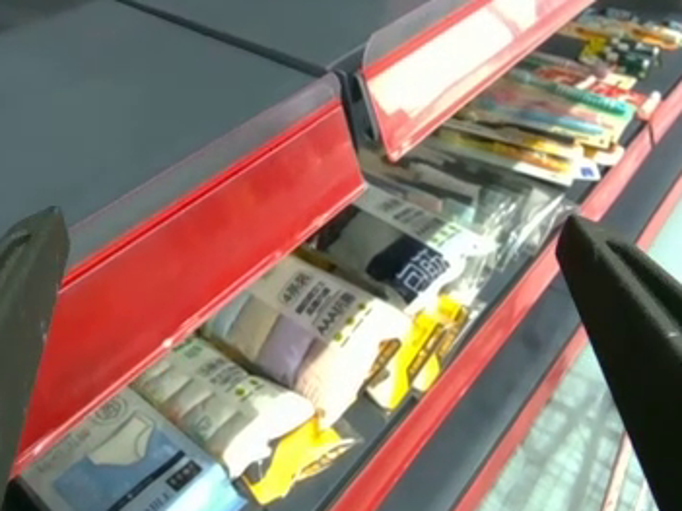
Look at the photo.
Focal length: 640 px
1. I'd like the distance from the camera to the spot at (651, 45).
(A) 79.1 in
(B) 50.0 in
(B) 50.0 in
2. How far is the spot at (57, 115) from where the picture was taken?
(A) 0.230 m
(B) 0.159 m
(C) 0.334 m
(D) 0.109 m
(A) 0.230 m
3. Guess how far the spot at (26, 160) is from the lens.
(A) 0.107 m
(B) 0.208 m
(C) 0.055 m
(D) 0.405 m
(B) 0.208 m
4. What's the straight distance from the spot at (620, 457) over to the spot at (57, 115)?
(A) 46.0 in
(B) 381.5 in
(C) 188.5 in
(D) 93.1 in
(A) 46.0 in
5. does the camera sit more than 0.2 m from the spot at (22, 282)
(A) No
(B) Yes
(A) No
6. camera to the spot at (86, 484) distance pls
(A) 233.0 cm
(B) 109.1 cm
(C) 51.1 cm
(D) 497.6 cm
(C) 51.1 cm
